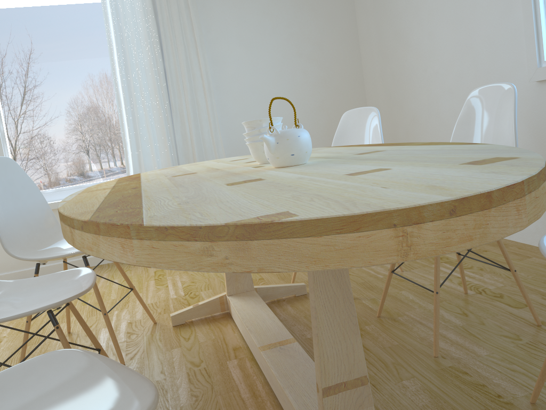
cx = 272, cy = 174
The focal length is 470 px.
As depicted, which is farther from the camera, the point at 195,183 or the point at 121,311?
the point at 121,311

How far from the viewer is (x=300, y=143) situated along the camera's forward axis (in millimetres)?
1386

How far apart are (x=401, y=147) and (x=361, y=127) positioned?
1097 mm

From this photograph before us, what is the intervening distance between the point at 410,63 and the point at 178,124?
1835 mm

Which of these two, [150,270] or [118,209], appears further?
[150,270]

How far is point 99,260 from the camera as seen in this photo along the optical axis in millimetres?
3689

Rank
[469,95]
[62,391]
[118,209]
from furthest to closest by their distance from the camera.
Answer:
[469,95]
[118,209]
[62,391]

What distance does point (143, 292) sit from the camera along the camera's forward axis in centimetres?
282

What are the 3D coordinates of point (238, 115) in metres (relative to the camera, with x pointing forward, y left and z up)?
(3.94, 0.29, 0.50)

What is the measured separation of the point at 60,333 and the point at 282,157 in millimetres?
785

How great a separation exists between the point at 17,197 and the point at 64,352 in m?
1.44

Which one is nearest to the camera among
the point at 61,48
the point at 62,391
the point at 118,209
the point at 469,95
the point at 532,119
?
the point at 62,391

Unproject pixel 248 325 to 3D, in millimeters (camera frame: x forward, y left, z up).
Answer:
(1867, 98, -594)

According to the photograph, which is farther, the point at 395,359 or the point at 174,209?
the point at 395,359

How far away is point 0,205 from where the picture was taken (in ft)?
6.48

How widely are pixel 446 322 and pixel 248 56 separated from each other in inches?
108

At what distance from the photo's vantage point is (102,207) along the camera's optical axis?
1.03 meters

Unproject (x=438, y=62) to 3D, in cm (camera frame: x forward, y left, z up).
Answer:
(319, -112, 76)

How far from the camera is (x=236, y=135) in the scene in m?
3.94

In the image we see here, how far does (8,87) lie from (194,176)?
271 centimetres

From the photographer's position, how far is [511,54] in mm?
2583

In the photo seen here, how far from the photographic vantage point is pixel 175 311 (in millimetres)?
2416

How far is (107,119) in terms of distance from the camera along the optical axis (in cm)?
375
